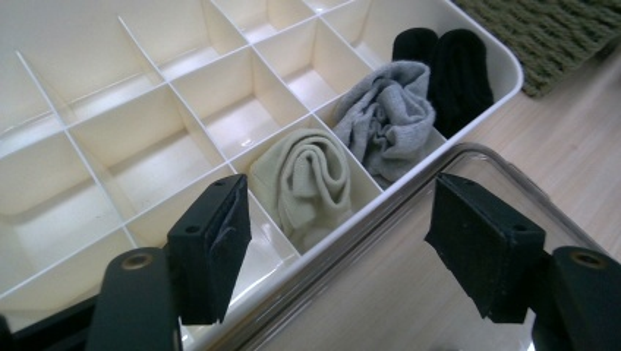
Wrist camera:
Input: how much behind the spot at (151,62) is the spot at (535,127)
Report lengths in cm. Number only.
Output: 9.0
Input: Tell me if the spot at (172,40) is farther away than the spot at (473,217). True or false?
Output: true
Input: how far away is the spot at (541,148) from the camera in this shot
Report lengths in cm. Number only.
Output: 26.6
Input: Let me know the depth of the spot at (198,215). Report lengths in cm. Number only.
Output: 7.5
Input: Let me know the depth of the spot at (235,141). Report lengths in cm. Number only.
Output: 22.4
